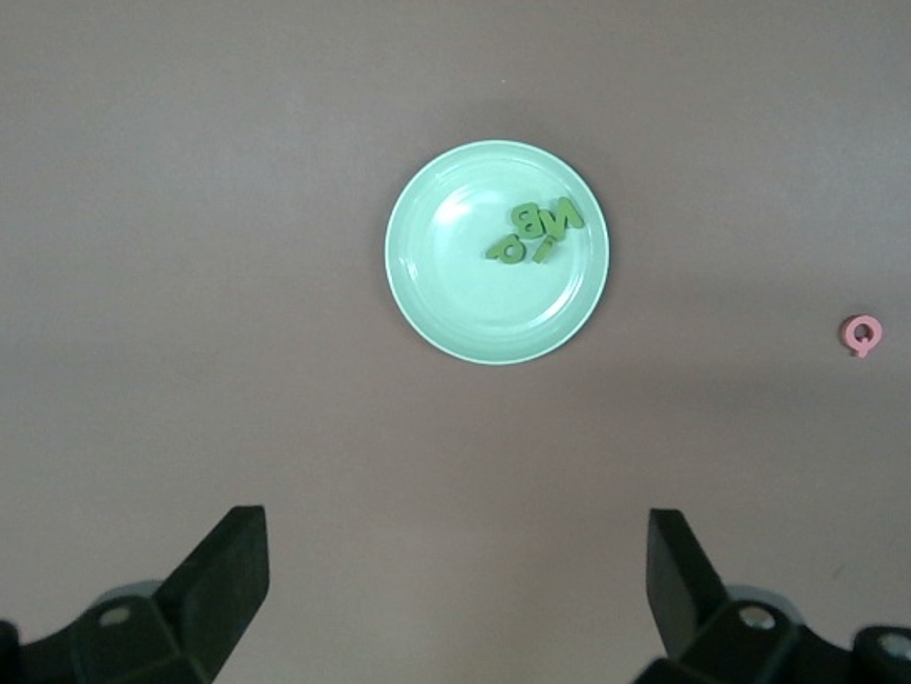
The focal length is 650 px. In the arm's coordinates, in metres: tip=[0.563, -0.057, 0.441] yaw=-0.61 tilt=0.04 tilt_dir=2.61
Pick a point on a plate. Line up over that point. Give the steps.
Plate: at (483, 309)
Where the gripper would land: (505, 324)
Offset right in the picture ≈ -0.021 m
Offset up in the picture ≈ 0.015 m
Picture right, in the arm's axes = (cos(yaw), sin(yaw)) = (cos(-0.61), sin(-0.61)) = (0.820, -0.573)
Picture up, in the arm's axes = (-sin(yaw), cos(yaw)) = (0.573, 0.820)
Move = offset right × picture right + offset up × picture up = -0.021 × (0.820, -0.573) + 0.015 × (0.573, 0.820) = (-0.009, 0.024) m
Target = tip + move = (0.563, -0.057) + (-0.009, 0.024) = (0.554, -0.033) m
Length of the move = √((-0.009)² + 0.024²) = 0.026 m
Lined up already (within 0.02 m)? 0.026 ≥ 0.02, so no
